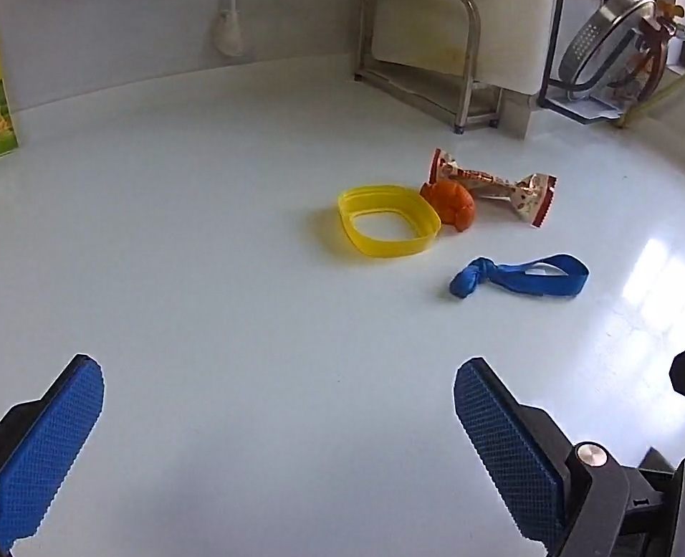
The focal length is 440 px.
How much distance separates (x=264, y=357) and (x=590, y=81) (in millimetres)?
480

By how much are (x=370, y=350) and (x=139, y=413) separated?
5.08 inches

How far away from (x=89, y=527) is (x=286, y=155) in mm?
354

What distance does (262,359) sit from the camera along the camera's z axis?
0.23 meters

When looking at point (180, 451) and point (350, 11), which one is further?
point (350, 11)

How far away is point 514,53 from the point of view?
39.4 centimetres

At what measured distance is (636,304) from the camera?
296 millimetres

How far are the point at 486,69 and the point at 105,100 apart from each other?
44.7 cm

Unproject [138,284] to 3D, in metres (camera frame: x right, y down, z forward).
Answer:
(-0.131, 0.005, 0.262)

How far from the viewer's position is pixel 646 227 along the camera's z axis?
0.39 m

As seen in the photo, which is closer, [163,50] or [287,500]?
[287,500]

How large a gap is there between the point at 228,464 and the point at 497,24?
1.533 feet

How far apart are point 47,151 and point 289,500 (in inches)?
17.18

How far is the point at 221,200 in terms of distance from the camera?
34.3cm

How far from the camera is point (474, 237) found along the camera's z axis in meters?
0.34

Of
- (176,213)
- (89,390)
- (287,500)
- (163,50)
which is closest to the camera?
(89,390)

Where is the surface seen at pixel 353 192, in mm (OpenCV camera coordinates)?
(9, -67, 339)

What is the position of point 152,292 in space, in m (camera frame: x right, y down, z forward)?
(-0.119, 0.011, 0.258)

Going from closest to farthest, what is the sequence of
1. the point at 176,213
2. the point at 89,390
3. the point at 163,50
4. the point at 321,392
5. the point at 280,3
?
the point at 89,390, the point at 321,392, the point at 176,213, the point at 163,50, the point at 280,3

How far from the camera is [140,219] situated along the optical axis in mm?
313

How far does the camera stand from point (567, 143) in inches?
20.75

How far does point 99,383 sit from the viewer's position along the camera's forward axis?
102 millimetres

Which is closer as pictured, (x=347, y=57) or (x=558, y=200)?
(x=558, y=200)
